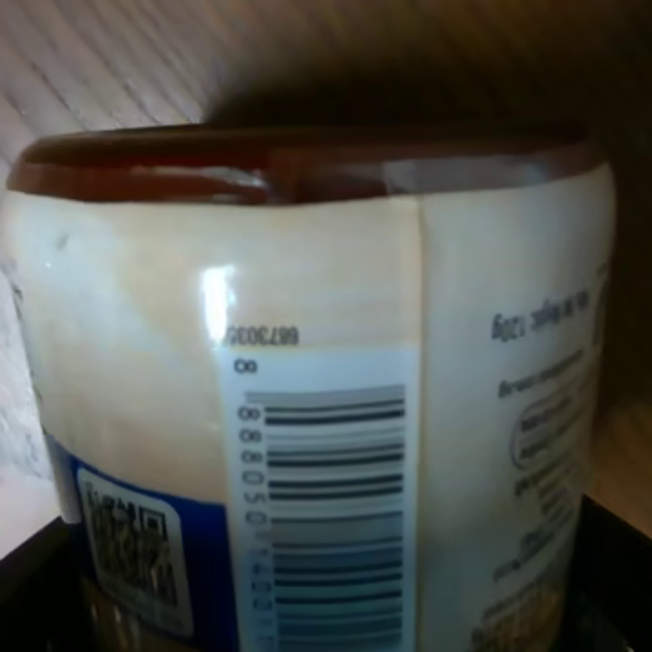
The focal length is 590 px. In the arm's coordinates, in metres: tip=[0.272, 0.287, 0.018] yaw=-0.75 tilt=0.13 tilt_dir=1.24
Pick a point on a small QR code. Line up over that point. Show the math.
Small QR code: at (129, 542)
Going straight down, the gripper lands at: (317, 450)
Gap right in the picture ≈ -0.017 m
Gap up in the picture ≈ 0.021 m (measured in the arm's xy plane; from this camera angle, the point appears below the landing spot)
Picture right, in the arm's axes = (cos(yaw), sin(yaw)) = (cos(-0.75), sin(-0.75)) = (0.732, -0.682)
Picture up, in the arm's axes = (-sin(yaw), cos(yaw)) = (0.682, 0.732)
Move = gap right · picture right + gap up · picture up = -0.017 · (0.732, -0.682) + 0.021 · (0.682, 0.732) = (0.002, 0.027) m
Goal = tip + move = (0.272, 0.287) + (0.002, 0.027) = (0.274, 0.314) m
Length of the move = √(0.002² + 0.027²) = 0.027 m
Lined up to begin with (within 0.02 m)? 0.027 ≥ 0.02, so no
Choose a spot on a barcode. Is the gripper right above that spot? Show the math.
Barcode: at (325, 526)
Going straight down, the gripper lands at: (317, 450)
Gap right in the picture ≈ 0.004 m
Gap up in the picture ≈ 0.027 m (measured in the arm's xy plane; from this camera angle, the point appears below the landing spot)
Picture right, in the arm's axes = (cos(yaw), sin(yaw)) = (cos(-0.75), sin(-0.75)) = (0.732, -0.682)
Picture up, in the arm's axes = (-sin(yaw), cos(yaw)) = (0.682, 0.732)
Move = gap right · picture right + gap up · picture up = 0.004 · (0.732, -0.682) + 0.027 · (0.682, 0.732) = (0.021, 0.017) m
Goal = tip + move = (0.272, 0.287) + (0.021, 0.017) = (0.293, 0.304) m
Length of the move = √(0.021² + 0.017²) = 0.027 m
Lined up (within 0.02 m)? 0.027 ≥ 0.02, so no
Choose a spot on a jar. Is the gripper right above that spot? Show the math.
Jar: at (316, 310)
Going straight down, the gripper lands at: (317, 450)
Gap right in the picture ≈ 0.002 m
Gap up in the picture ≈ 0.047 m
Picture right, in the arm's axes = (cos(yaw), sin(yaw)) = (cos(-0.75), sin(-0.75)) = (0.732, -0.682)
Picture up, in the arm's axes = (-sin(yaw), cos(yaw)) = (0.682, 0.732)
Move = gap right · picture right + gap up · picture up = 0.002 · (0.732, -0.682) + 0.047 · (0.682, 0.732) = (0.034, 0.033) m
Goal = tip + move = (0.272, 0.287) + (0.034, 0.033) = (0.306, 0.320) m
Length of the move = √(0.034² + 0.033²) = 0.047 m
Lined up (within 0.02 m)? 0.047 ≥ 0.02, so no
